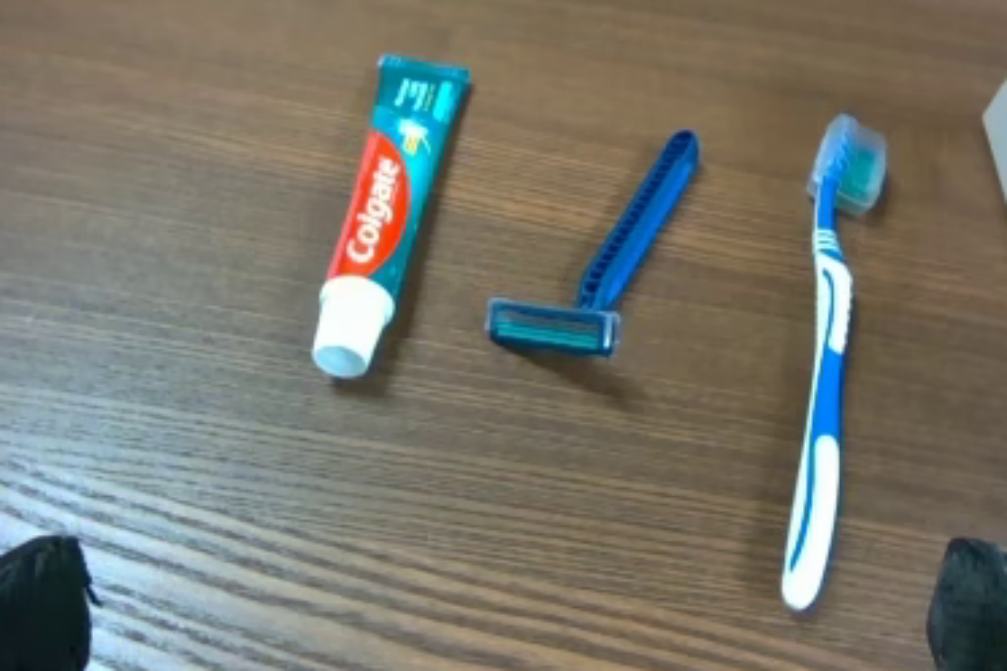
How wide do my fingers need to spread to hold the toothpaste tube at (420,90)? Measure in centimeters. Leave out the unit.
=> 2.2
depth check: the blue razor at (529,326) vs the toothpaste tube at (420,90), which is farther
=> toothpaste tube
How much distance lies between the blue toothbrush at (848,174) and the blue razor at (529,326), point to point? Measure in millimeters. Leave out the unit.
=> 136
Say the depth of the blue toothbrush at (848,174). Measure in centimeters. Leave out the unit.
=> 31.3
